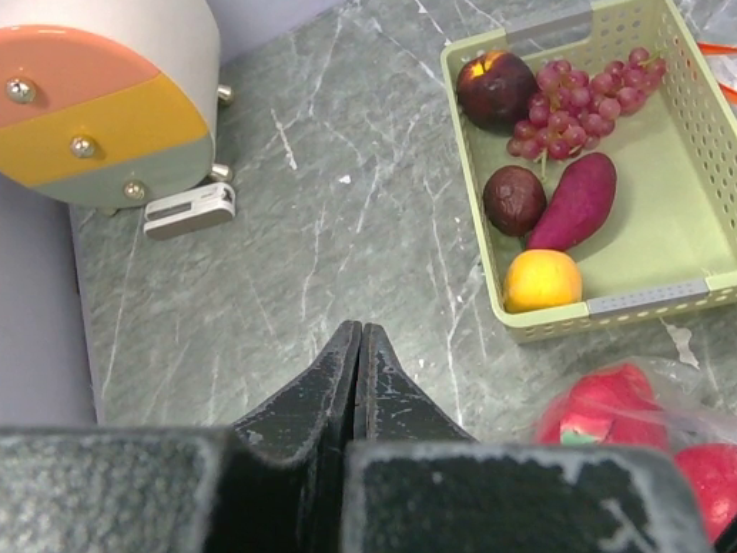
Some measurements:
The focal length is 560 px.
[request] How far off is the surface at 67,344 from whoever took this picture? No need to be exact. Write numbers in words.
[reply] sixty-two centimetres
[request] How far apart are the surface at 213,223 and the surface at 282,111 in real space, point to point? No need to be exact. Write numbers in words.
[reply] sixteen centimetres
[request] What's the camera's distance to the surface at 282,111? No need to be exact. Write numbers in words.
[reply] sixty-seven centimetres
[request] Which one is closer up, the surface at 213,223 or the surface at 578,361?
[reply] the surface at 578,361
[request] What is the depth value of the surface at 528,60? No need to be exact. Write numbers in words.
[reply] fifty-two centimetres
